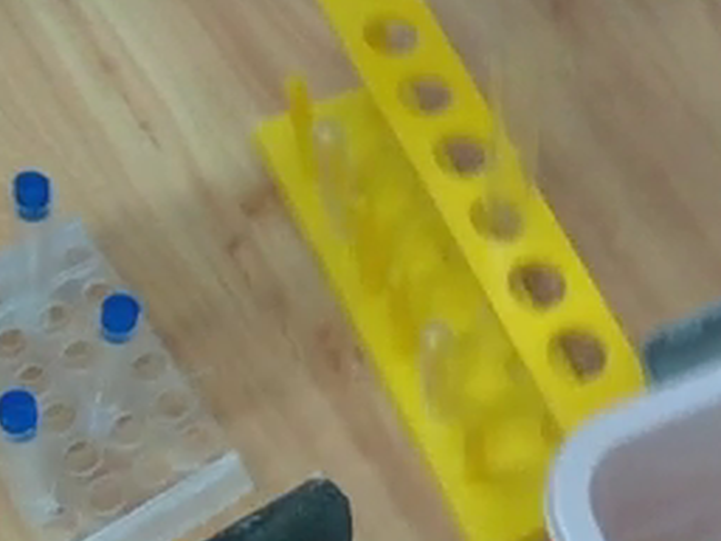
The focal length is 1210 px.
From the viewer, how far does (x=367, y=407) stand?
532mm

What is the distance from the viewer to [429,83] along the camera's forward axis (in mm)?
509

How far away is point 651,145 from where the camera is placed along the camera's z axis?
1.928 feet

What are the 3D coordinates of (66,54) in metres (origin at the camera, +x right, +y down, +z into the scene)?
(-0.131, -0.100, 0.628)

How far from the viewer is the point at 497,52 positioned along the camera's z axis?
2.028ft

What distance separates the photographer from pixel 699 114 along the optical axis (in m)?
0.595

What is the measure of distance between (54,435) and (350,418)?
11.6cm

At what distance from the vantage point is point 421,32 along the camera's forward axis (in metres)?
0.512

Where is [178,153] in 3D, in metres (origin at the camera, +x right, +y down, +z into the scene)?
(-0.078, -0.053, 0.599)

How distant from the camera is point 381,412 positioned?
0.530m

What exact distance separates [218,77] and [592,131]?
18.0cm

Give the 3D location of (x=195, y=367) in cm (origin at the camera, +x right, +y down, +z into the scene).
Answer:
(-6.6, 4.2, 54.7)

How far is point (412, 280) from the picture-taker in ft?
1.776

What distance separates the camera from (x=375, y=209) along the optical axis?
559 mm
